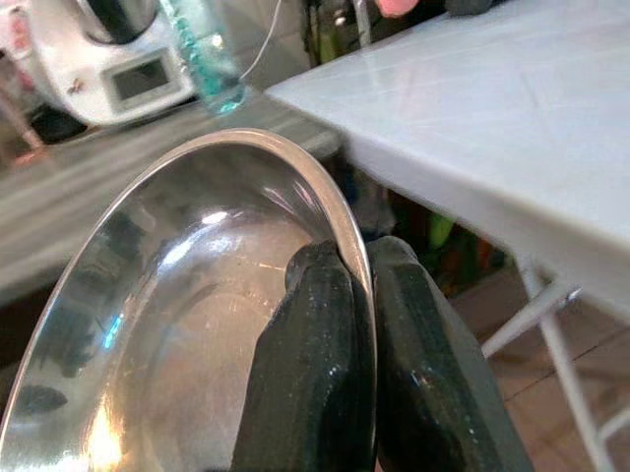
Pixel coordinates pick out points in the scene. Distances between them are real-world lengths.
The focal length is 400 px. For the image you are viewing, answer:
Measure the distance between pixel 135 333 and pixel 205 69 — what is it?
0.485 metres

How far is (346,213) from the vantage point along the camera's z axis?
0.298ft

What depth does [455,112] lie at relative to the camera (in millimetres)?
360

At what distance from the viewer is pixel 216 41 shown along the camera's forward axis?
54.3 centimetres

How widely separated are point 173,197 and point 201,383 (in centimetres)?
7.4

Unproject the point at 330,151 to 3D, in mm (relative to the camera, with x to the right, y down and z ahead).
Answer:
(12, -81, 408)

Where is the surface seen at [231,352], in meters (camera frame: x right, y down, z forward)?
(-0.031, 0.044, 0.144)

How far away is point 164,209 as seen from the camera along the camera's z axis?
0.553ft

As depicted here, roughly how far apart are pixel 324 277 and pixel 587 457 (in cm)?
92.8

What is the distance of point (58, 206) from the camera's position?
19.00 inches

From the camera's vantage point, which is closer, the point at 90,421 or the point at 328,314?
the point at 328,314

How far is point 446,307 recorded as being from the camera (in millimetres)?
71

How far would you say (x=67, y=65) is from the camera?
690 millimetres

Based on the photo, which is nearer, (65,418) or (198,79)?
(65,418)

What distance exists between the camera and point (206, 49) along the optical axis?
54.9 centimetres

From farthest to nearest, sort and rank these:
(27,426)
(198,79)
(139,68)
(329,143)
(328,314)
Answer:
(139,68) → (198,79) → (329,143) → (27,426) → (328,314)

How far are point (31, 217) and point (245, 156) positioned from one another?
47.3cm

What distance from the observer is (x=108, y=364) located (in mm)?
174

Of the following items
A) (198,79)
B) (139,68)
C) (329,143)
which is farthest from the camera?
(139,68)

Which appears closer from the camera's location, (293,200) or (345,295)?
(345,295)

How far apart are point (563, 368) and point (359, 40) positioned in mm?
675

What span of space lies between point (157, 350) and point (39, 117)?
2.732 ft

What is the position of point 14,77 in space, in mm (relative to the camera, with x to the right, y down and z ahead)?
(-578, -293, 762)
